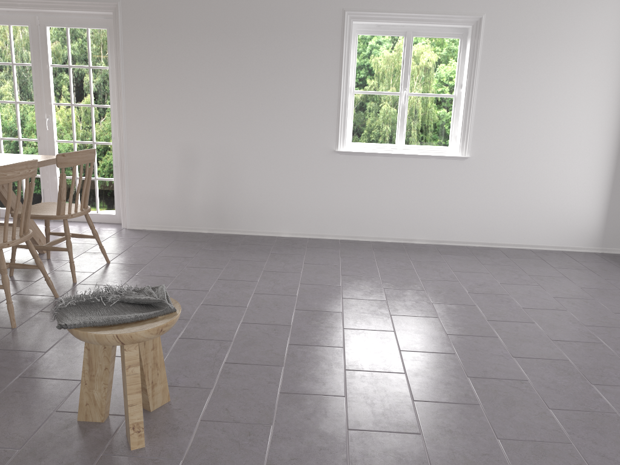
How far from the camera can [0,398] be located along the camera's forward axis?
2309 mm

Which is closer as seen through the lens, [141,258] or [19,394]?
[19,394]

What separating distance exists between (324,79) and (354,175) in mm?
924

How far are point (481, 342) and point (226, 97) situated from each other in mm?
3196

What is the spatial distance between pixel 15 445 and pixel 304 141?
11.8ft

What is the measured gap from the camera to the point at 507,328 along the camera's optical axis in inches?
129

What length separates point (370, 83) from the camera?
16.7 feet

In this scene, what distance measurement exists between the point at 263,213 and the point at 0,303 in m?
2.46

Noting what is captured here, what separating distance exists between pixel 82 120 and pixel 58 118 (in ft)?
0.77

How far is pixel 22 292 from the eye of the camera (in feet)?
11.5

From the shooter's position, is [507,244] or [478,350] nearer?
[478,350]

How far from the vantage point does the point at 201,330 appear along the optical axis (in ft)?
10.1

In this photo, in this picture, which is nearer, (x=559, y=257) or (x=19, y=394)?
(x=19, y=394)

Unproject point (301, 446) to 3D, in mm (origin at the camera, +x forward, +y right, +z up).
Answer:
(2075, -34, -827)

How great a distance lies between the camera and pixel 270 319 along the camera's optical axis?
3.26 m

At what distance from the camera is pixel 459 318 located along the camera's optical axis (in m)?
3.40

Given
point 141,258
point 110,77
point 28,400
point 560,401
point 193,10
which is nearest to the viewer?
point 28,400

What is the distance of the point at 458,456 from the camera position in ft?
6.75

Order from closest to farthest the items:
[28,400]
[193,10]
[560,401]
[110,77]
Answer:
[28,400] < [560,401] < [193,10] < [110,77]

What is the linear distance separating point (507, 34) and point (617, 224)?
2.07m

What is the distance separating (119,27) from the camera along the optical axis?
4.85 metres

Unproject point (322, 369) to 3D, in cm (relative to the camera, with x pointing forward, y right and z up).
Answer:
(268, 6, -68)

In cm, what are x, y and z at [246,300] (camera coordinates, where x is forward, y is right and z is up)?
(355, -42, -45)
